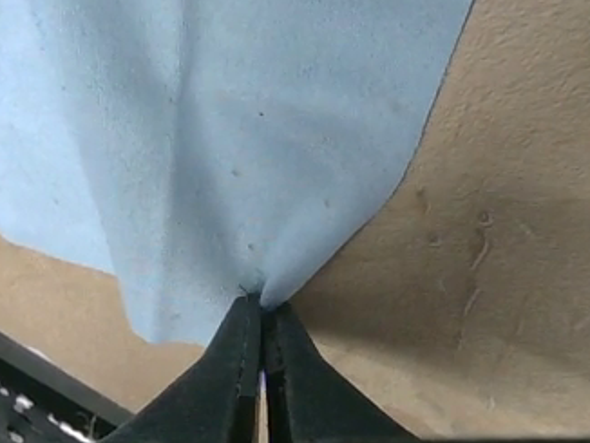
> how far away is the spot at <290, 333> from the camera in this shot
(Unit: cm) Answer in a sentence.
In camera coordinates, the spot at <290, 333> has a depth of 12.0cm.
> Depth check: which is nearer the camera, the spot at <476, 255> or the spot at <207, 434>? Answer in a sentence.
Measured from the camera, the closer of the spot at <476, 255> and the spot at <207, 434> is the spot at <207, 434>.
> When you look at this picture and think about how far things are from the camera, which would you say is nearer, the spot at <335, 288> or the spot at <408, 190>? Answer in a sentence.
In this photo, of the spot at <335, 288> and the spot at <408, 190>, the one closer to the camera is the spot at <408, 190>.
> distance from camera to the spot at <567, 405> (cm)? Answer in a sentence.
The depth of the spot at <567, 405> is 12.6cm.
